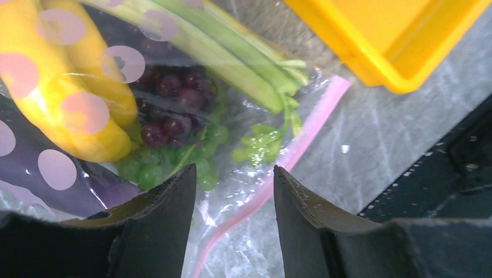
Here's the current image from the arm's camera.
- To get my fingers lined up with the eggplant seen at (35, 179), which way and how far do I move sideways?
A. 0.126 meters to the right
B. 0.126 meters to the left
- B.
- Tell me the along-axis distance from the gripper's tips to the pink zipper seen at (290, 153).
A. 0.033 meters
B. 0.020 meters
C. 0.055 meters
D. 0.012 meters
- C.
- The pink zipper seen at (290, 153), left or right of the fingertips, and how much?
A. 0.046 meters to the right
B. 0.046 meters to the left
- A.
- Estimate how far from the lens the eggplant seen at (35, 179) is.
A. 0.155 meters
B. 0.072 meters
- A.
